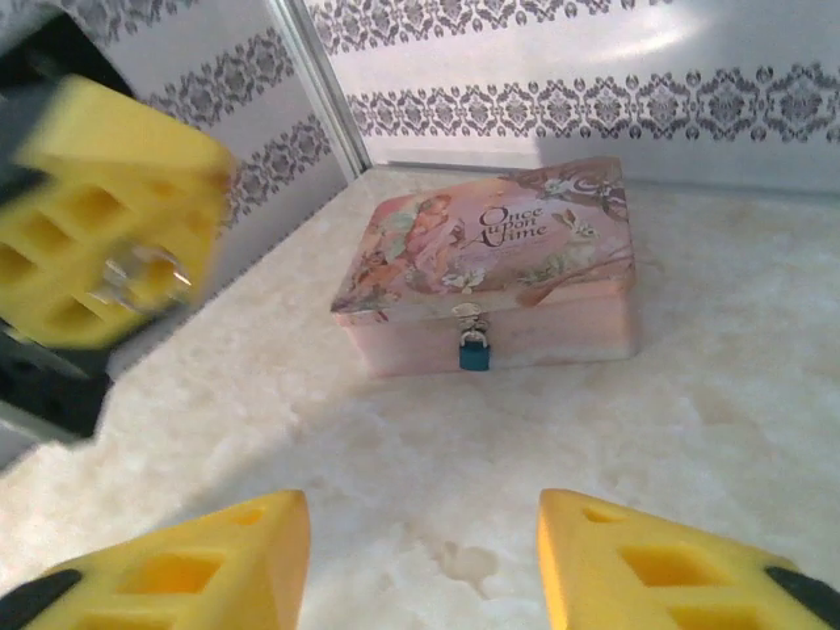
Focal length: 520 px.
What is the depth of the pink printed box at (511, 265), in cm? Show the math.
Physical size ≈ 24.2 cm
Edges: (344, 279), (633, 256)
Size in pixels = √((633 − 344)² + (279 − 256)²) = 290 px
Distance from the camera = focal length × physical size / size in pixels = 520 × 24.2 / 290 = 43.4 cm
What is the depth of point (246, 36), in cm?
72.8
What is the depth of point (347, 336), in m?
0.548
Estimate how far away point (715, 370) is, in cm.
37.4
